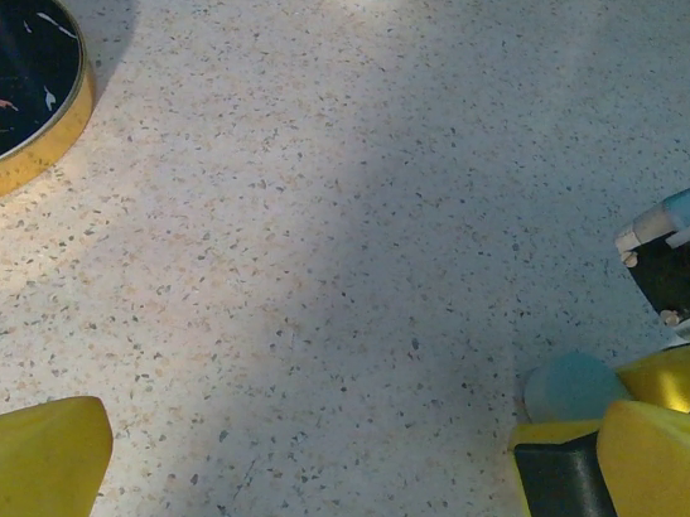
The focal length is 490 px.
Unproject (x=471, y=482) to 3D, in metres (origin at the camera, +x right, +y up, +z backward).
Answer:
(0.054, -0.096, -0.212)

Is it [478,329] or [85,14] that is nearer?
[478,329]

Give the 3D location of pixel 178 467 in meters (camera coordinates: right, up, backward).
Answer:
(-0.066, -0.082, -0.194)

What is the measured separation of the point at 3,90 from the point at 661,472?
0.29 metres

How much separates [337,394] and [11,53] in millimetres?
233

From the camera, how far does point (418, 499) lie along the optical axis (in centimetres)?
20.5

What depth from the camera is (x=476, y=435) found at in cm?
22.2

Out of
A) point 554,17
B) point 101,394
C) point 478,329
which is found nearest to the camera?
point 101,394

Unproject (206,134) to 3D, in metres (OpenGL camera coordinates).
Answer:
(-0.076, 0.068, -0.268)

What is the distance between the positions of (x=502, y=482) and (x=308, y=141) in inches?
7.76

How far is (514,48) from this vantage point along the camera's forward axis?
1.153 ft

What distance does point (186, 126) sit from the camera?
0.877 feet

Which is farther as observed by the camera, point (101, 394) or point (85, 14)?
point (85, 14)

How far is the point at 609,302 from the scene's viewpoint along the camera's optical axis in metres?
0.27

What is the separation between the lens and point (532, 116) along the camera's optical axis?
1.059ft

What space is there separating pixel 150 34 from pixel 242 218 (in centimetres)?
14.0

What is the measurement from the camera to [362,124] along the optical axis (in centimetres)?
29.1

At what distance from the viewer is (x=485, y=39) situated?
350 mm

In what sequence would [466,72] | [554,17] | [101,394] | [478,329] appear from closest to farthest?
1. [101,394]
2. [478,329]
3. [466,72]
4. [554,17]

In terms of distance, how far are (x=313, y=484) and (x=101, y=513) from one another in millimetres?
80

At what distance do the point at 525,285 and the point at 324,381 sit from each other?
0.12m

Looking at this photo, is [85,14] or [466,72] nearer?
[85,14]

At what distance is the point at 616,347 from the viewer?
0.26 meters
